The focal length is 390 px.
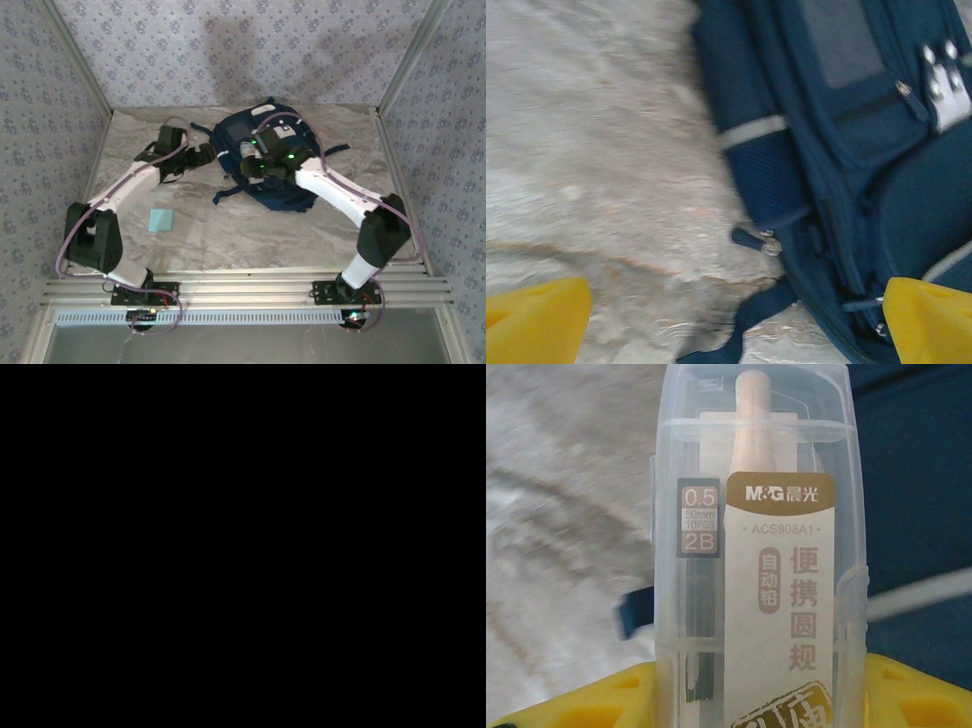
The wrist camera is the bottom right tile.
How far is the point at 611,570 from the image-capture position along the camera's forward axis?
306mm

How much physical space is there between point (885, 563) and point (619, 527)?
0.681 ft

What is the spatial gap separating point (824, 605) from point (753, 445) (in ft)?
0.12

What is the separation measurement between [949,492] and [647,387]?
248mm

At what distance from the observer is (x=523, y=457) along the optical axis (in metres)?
0.35

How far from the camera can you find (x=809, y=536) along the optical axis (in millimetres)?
74

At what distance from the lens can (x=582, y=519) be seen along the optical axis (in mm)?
321

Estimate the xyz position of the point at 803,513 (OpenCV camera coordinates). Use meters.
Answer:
(0.014, -0.006, 0.075)

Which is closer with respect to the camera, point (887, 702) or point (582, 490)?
point (887, 702)

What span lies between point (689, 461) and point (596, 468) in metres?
0.27

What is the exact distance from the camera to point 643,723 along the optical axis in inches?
2.62

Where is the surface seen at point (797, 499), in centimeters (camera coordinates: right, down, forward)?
(1.3, -0.9, 7.5)

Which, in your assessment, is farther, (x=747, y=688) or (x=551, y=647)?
(x=551, y=647)

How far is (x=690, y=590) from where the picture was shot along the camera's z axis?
0.256 feet

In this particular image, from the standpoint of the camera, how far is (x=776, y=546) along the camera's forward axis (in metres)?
0.07

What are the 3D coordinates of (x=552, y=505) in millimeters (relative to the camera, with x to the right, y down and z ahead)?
(-148, -35, 332)

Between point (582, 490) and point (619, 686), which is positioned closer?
point (619, 686)

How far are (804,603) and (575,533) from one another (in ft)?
0.93

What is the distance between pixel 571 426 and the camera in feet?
1.11

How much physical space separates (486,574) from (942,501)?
354mm

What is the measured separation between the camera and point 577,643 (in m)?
0.31
